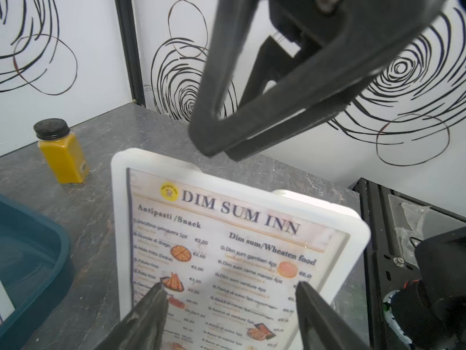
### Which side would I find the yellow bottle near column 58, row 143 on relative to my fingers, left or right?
Left.

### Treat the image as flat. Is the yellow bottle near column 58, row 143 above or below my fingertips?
Above.

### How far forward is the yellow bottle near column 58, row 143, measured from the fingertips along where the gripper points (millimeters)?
Roughly 241 millimeters.

